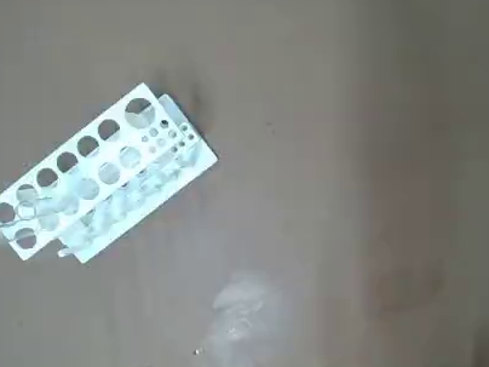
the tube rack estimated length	239 mm.
